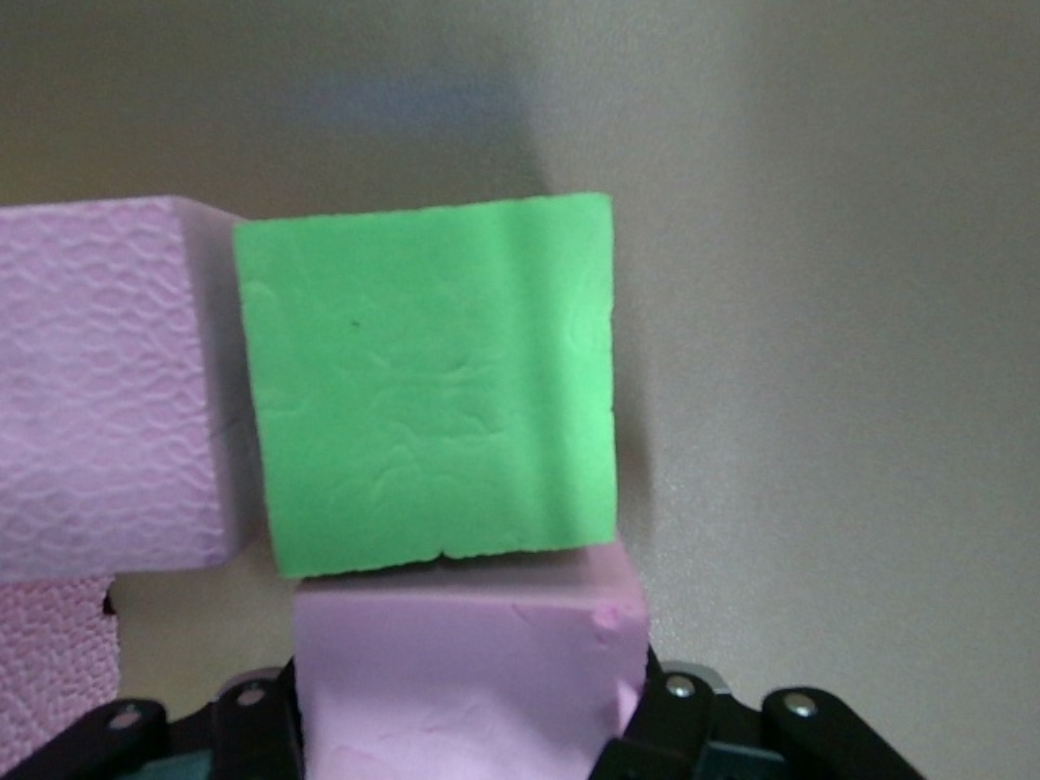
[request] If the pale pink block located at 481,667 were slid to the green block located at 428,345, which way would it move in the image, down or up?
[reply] up
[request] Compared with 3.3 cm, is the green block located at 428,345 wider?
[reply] yes
